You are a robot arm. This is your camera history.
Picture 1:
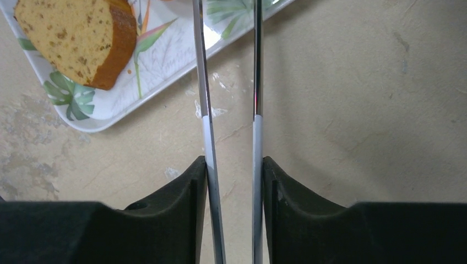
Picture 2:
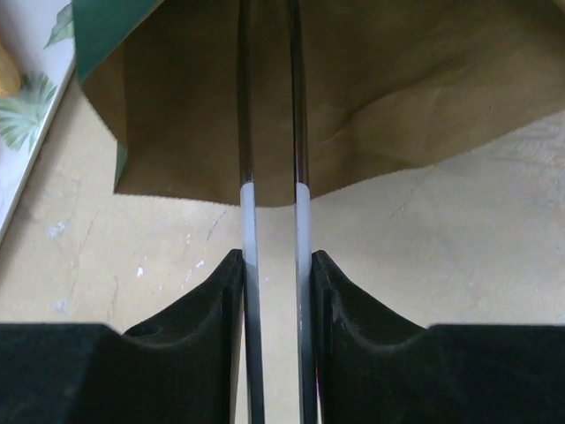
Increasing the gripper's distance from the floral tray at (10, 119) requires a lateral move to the right.
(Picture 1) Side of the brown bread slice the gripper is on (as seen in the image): right
